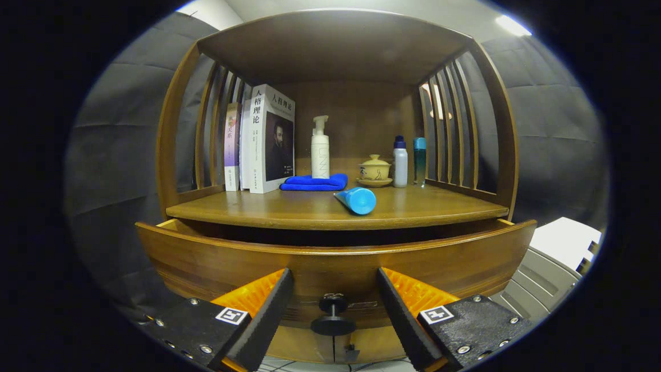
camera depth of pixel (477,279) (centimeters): 14
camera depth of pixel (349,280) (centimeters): 14
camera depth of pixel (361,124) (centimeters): 53
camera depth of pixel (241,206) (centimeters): 26
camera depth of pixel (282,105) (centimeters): 41
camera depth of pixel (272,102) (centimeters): 37
